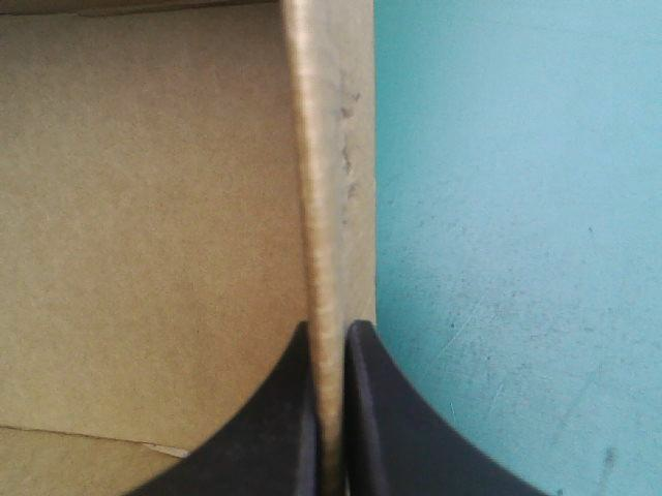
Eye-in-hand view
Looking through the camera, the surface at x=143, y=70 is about eighteen centimetres away.
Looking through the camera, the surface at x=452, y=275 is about thirty-seven centimetres away.
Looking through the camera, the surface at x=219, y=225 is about eighteen centimetres away.
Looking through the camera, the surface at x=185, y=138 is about eighteen centimetres away.
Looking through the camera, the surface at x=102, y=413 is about twenty-one centimetres away.
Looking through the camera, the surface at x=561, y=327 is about thirty-four centimetres away.
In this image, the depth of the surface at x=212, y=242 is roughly nineteen centimetres.
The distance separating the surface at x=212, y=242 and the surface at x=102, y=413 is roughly nine centimetres.
